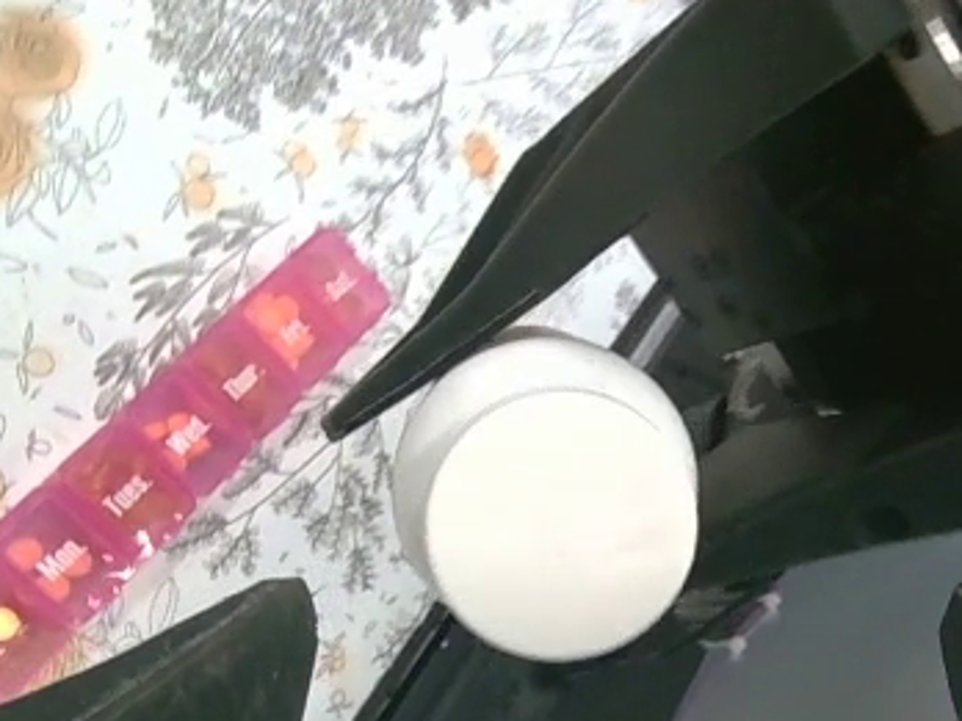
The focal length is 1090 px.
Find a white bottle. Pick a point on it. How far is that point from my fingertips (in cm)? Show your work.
Where the fingertips would meet: at (629, 611), depth ≈ 14.9 cm
White bottle: at (545, 468), depth ≈ 15.1 cm
Ahead = object depth - fingertip depth = 15.1 - 14.9 = 0.2 cm
Right of the fingertips ≈ -1.2 cm
Down from the fingertips ≈ -2.0 cm
Distance = √(ahead² + right² + down²) = √(0.2² + (-1.2)² + (-2.0)²) = 2.3 cm
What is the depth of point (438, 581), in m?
0.153
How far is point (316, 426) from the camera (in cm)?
42.1
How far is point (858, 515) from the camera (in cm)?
18.9
